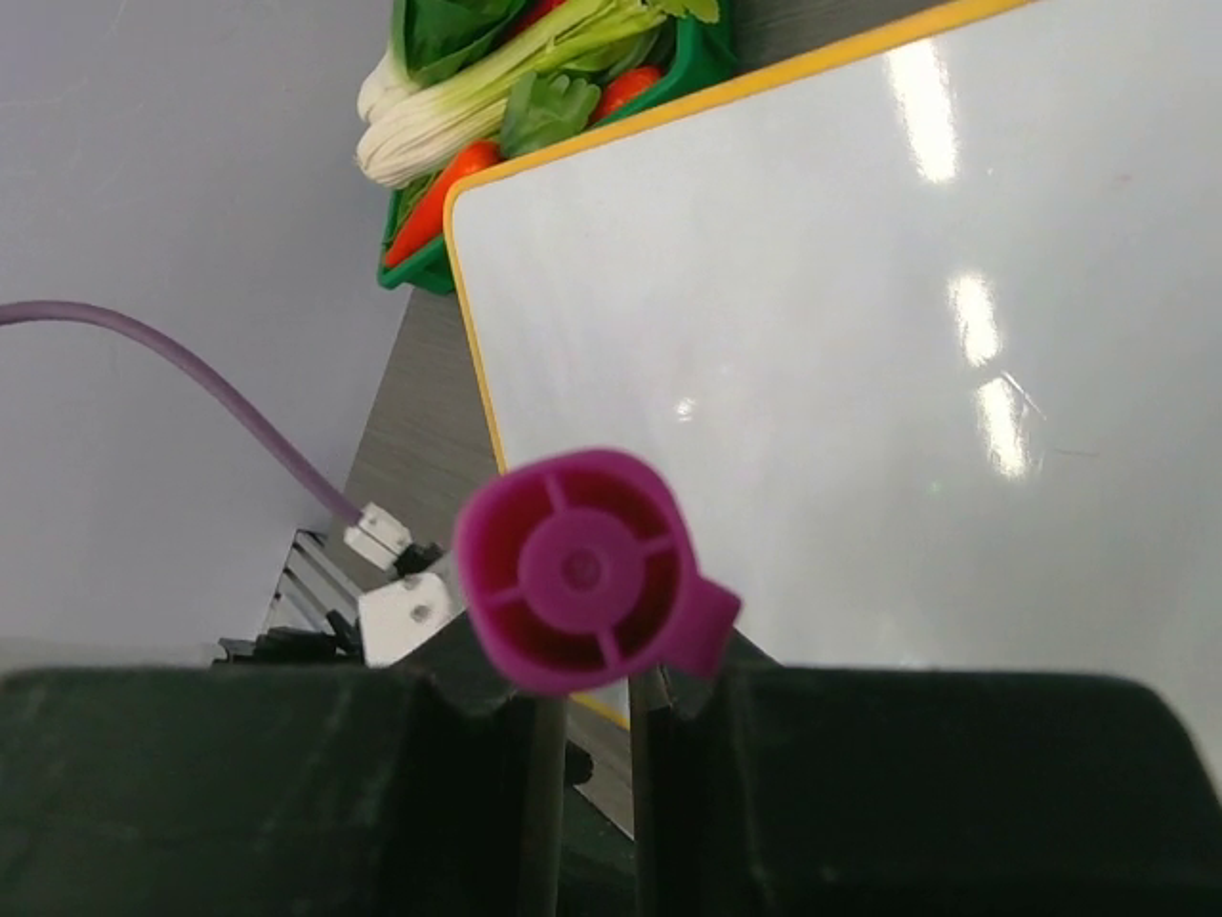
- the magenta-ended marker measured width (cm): 2
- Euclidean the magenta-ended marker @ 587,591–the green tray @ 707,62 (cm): 46
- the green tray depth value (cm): 45
